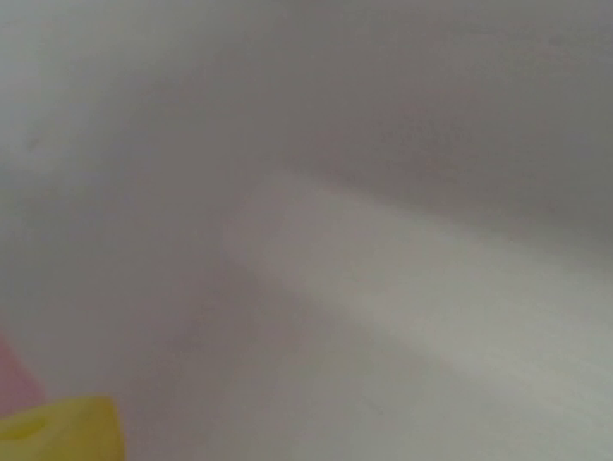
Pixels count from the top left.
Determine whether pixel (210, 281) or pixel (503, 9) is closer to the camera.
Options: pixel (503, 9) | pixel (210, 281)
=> pixel (503, 9)
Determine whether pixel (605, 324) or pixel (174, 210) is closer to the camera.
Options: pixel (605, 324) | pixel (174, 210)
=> pixel (605, 324)
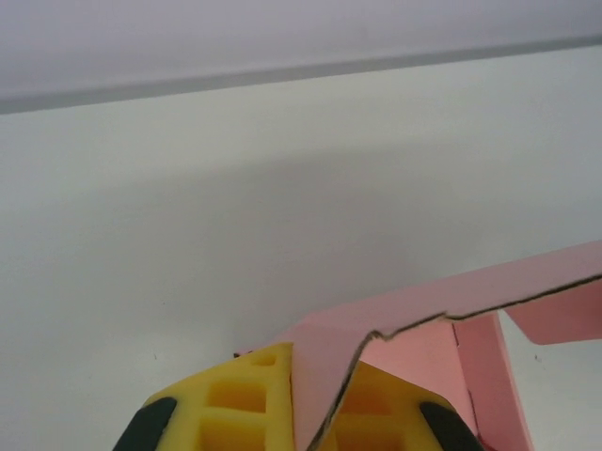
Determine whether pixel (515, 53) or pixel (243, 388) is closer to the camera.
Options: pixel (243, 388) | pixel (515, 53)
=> pixel (243, 388)
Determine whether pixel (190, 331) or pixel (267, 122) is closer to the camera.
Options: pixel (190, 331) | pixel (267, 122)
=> pixel (190, 331)
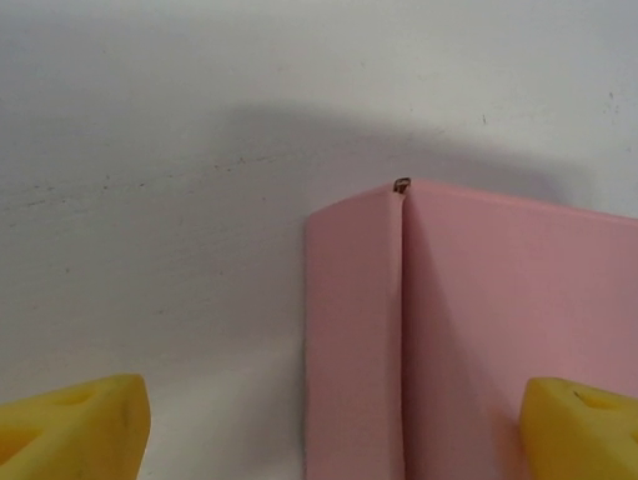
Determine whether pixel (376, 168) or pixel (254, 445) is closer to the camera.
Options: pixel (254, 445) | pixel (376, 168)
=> pixel (254, 445)
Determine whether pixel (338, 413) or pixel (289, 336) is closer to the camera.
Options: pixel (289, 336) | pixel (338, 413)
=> pixel (338, 413)
